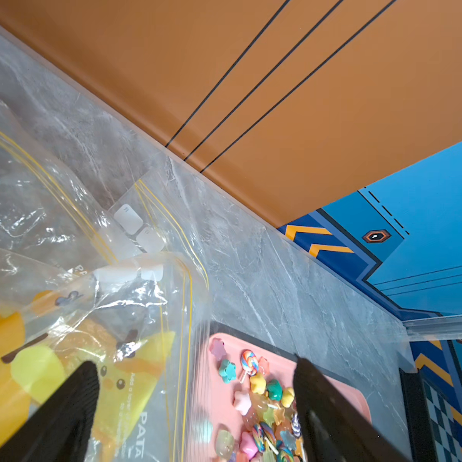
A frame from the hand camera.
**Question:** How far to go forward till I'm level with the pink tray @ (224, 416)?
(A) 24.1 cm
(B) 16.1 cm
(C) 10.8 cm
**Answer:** (C) 10.8 cm

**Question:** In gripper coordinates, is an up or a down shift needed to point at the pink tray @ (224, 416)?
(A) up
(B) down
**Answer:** (B) down

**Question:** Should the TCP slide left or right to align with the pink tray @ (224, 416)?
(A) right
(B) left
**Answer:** (A) right

